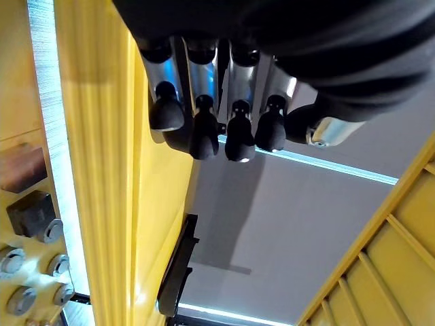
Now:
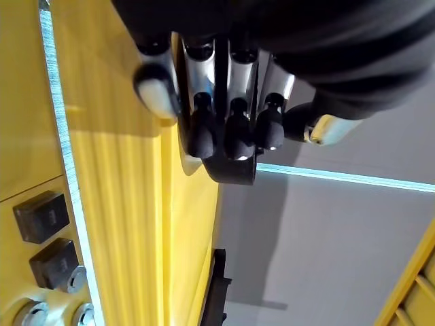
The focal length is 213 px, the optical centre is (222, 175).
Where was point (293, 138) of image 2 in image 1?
on the gripper
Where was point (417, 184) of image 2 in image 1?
[378, 175]
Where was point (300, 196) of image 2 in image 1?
[273, 175]
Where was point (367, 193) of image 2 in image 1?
[333, 178]
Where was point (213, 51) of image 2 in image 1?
on the gripper
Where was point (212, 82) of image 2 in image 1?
moved
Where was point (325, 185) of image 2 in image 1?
[297, 168]
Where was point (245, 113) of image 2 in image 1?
on the gripper
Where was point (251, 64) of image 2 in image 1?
on the gripper
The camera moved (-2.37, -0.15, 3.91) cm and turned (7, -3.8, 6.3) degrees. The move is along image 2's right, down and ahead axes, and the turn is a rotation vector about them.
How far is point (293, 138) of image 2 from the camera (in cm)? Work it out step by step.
In image 1: it moves with the camera, so can't triangulate
Estimated depth ≈ 12.3 cm
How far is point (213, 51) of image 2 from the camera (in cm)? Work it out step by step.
In image 1: it moves with the camera, so can't triangulate
Estimated depth ≈ 8.9 cm
